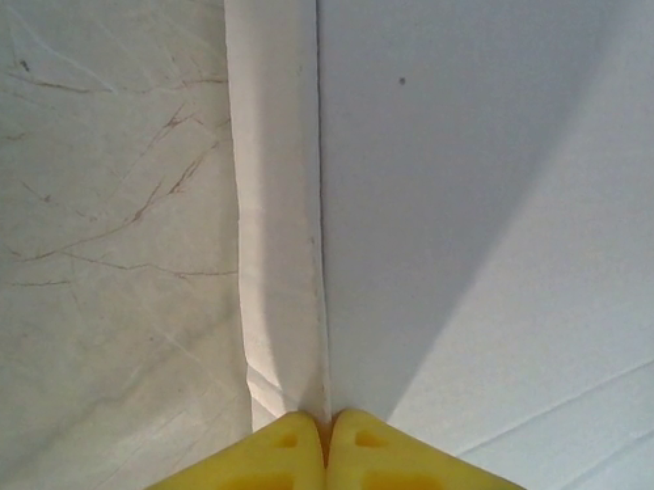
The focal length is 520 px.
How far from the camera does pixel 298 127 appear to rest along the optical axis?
81mm

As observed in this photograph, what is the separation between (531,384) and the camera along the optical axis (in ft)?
0.441

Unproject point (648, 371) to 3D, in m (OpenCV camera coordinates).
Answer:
(0.113, 0.045, 0.181)

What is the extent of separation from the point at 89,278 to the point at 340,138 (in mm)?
51

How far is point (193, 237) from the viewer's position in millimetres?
101

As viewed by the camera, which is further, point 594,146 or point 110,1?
point 594,146

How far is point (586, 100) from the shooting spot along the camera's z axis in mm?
120

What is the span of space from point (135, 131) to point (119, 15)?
0.065 feet

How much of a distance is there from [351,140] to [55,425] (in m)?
0.073

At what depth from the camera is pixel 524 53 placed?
0.346 ft

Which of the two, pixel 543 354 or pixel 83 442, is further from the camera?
pixel 543 354

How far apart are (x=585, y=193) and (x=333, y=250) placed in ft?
0.249

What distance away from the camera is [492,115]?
10.3cm

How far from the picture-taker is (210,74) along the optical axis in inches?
3.86

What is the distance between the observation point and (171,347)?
10.2 cm

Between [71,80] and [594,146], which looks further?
[594,146]

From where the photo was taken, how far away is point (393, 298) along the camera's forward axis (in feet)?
0.313

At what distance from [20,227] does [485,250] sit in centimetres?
8.8

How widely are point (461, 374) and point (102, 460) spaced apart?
0.076m

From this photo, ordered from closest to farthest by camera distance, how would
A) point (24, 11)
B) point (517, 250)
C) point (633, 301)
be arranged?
point (24, 11), point (517, 250), point (633, 301)

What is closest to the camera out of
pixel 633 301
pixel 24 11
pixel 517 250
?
pixel 24 11

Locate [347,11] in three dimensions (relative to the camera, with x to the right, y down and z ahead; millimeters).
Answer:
(3, -37, 82)

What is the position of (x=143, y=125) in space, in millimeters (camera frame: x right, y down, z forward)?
(-33, -22, 93)
